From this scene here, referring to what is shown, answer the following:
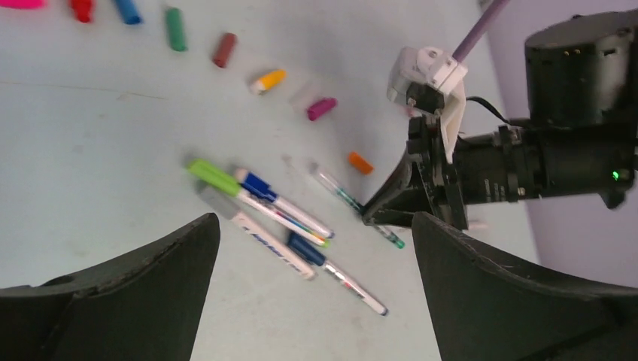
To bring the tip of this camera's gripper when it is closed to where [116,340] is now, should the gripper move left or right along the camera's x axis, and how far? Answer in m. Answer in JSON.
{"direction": "left", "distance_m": 0.045}

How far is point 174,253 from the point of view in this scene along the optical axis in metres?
0.102

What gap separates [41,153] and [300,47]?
0.246 meters

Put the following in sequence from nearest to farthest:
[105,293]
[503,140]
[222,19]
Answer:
[105,293]
[503,140]
[222,19]

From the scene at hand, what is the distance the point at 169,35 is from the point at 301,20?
6.07 inches

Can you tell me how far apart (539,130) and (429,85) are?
0.306 ft

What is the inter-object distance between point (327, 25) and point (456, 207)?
10.23 inches

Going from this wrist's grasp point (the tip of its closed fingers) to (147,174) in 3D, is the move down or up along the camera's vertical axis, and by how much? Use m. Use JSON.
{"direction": "up", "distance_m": 0.022}

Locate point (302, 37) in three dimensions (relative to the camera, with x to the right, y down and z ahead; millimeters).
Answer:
(-20, -155, 348)

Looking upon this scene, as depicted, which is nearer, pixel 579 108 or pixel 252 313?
pixel 579 108

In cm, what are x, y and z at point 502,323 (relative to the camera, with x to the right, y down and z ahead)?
(4.3, 3.4, 7.6)

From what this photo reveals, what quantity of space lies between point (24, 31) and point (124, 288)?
0.211 metres

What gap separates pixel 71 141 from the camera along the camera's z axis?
19.7 cm

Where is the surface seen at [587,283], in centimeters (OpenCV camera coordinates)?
(5.8, 2.2, 7.0)

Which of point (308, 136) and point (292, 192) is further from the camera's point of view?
point (308, 136)

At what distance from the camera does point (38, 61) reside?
0.639 feet

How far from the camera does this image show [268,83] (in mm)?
289

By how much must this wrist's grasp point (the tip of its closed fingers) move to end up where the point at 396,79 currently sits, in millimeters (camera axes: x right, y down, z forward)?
(51, -83, 58)

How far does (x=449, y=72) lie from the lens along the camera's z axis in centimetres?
20.0

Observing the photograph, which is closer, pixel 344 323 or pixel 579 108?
pixel 579 108

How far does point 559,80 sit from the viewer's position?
194mm

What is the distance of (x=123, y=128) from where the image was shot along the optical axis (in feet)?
0.712

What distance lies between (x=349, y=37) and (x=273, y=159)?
0.209m

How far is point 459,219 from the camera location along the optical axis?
258mm

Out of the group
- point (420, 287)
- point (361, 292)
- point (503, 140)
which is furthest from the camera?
point (420, 287)

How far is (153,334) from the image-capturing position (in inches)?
3.53

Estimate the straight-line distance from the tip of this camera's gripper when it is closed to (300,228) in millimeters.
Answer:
138
